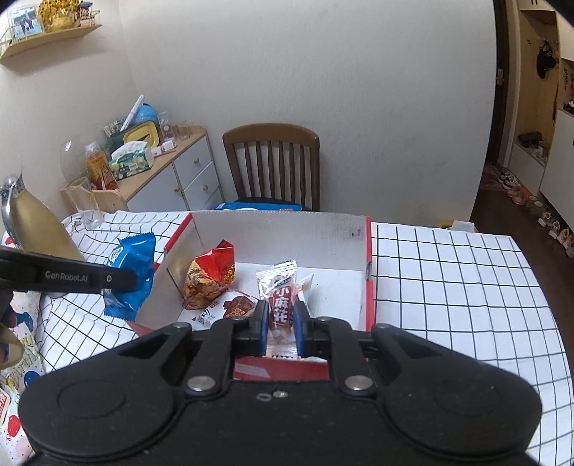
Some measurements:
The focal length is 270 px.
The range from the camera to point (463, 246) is 0.417 m.
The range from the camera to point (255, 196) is 1.272 m.
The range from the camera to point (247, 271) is 0.439 m.
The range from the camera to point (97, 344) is 0.347 m.
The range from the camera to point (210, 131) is 1.106 m.
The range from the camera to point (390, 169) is 1.057 m.
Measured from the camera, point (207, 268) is 0.361 m away.
